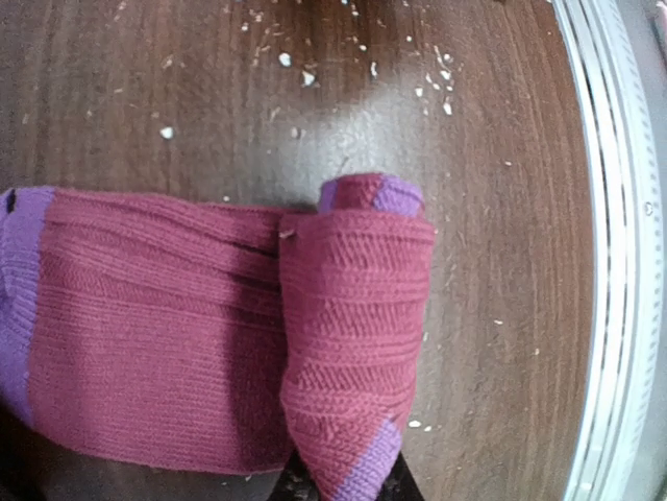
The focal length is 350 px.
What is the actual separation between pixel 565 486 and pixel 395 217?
0.231 meters

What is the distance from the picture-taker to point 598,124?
0.541 ft

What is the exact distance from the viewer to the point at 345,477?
0.061 metres

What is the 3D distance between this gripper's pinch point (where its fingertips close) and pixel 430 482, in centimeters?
5.7

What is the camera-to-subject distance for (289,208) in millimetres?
92

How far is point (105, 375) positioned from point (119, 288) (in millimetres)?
23

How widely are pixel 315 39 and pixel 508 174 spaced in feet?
0.298

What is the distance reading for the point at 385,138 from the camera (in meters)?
0.108

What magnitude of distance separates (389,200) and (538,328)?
11.5 centimetres

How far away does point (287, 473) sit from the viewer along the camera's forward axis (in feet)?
0.225

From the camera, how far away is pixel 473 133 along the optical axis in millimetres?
123

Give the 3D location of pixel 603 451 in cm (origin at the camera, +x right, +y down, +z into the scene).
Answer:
(19.2, 14.0, 18.2)

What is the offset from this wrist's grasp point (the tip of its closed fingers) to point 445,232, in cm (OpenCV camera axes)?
(3.5, -6.3, 2.5)

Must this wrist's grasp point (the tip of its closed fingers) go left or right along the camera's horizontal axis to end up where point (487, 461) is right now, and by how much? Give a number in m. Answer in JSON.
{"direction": "right", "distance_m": 0.064}

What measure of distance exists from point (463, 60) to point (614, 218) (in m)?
0.139

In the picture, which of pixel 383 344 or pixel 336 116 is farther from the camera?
pixel 336 116

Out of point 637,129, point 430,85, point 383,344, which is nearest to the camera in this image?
point 383,344

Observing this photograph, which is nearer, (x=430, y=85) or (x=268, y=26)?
(x=268, y=26)

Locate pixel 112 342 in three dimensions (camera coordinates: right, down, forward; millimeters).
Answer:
(-57, 20, 73)

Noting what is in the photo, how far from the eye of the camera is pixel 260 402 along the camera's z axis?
0.280 feet

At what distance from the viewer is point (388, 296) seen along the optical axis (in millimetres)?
65

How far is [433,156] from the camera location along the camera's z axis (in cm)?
11.5

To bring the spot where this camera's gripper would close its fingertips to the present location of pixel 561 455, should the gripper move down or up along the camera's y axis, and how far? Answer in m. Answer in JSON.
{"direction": "down", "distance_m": 0.062}

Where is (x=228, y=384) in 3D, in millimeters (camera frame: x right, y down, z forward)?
(-29, 32, 83)

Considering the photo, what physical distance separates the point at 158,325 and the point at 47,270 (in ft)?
0.110

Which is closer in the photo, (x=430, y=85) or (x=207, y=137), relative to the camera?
(x=207, y=137)

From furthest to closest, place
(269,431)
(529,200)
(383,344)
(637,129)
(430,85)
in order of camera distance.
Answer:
(637,129), (529,200), (430,85), (269,431), (383,344)
